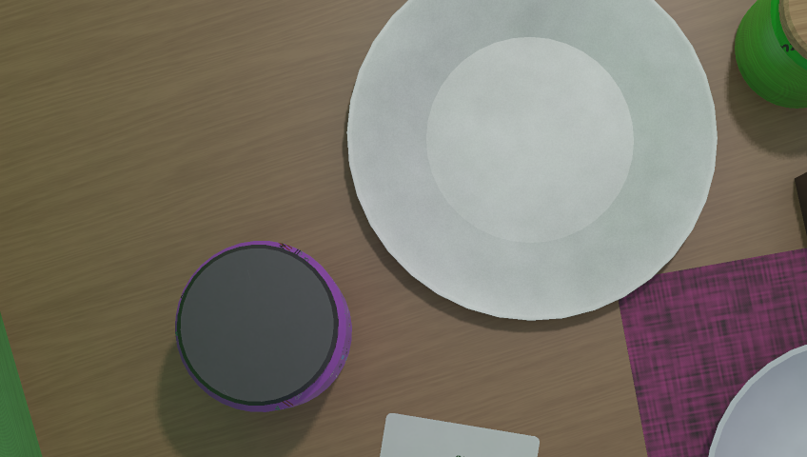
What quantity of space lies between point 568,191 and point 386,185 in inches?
4.02

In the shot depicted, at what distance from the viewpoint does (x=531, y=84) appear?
3.108 ft

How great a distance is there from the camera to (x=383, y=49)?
0.934 metres

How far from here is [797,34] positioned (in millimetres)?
833

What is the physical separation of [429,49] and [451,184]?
7.6 cm

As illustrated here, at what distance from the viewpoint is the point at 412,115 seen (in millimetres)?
942

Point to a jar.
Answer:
[263,327]

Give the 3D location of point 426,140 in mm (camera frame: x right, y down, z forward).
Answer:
(13, -49, 944)

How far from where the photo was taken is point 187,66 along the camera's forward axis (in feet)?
3.125

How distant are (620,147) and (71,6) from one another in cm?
32.1

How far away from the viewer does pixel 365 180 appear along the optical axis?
92.8cm

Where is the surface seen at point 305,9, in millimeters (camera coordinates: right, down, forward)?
(-55, -124, 955)

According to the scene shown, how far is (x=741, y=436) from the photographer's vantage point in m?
0.917

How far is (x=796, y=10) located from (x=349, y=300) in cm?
28.9

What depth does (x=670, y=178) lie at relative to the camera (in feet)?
3.062
